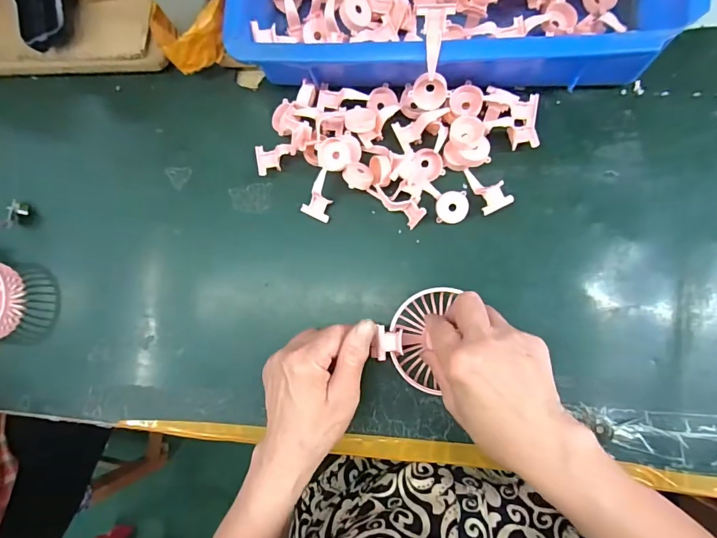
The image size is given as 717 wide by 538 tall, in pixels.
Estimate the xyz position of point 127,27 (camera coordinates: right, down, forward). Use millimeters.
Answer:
(-239, -247, 430)

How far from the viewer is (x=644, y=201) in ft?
1.20

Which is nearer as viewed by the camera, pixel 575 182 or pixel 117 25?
pixel 575 182

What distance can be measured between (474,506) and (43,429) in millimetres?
699

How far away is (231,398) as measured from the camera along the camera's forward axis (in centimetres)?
39.9

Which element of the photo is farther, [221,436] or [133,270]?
[133,270]

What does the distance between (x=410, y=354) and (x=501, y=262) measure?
0.12m

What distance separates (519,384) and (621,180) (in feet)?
0.73

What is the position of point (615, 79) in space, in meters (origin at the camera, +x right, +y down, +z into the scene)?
(0.215, -0.158, 0.356)

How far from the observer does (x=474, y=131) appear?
366mm

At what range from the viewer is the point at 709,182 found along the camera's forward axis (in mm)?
358

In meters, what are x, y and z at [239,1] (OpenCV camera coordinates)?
(-0.105, -0.234, 0.370)

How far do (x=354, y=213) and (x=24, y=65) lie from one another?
0.41 metres

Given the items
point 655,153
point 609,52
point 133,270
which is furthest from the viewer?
point 133,270

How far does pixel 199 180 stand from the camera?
0.43m

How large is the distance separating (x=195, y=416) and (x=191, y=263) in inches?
6.09

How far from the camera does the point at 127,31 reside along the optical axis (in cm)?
43.1

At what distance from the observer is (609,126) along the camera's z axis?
0.38m

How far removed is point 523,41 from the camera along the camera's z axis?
352mm

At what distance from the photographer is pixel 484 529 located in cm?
30.2

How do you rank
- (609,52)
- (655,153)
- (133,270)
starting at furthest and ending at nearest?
(133,270) > (655,153) > (609,52)

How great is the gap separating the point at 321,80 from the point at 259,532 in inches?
15.54
